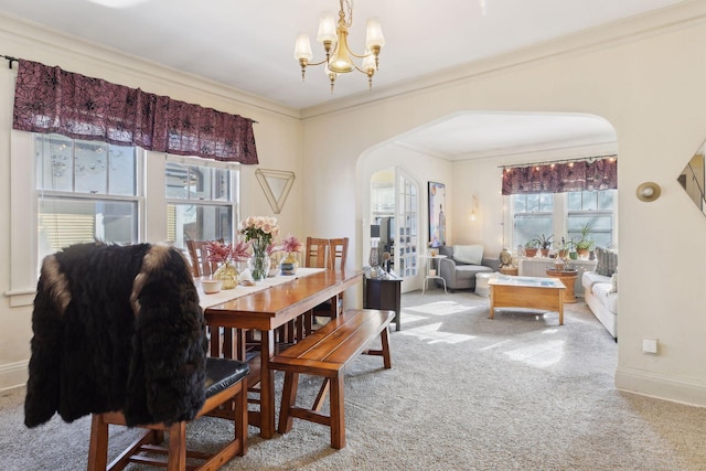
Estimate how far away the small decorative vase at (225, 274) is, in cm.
246.5
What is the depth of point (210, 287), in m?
2.27
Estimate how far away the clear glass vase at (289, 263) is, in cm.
313.1
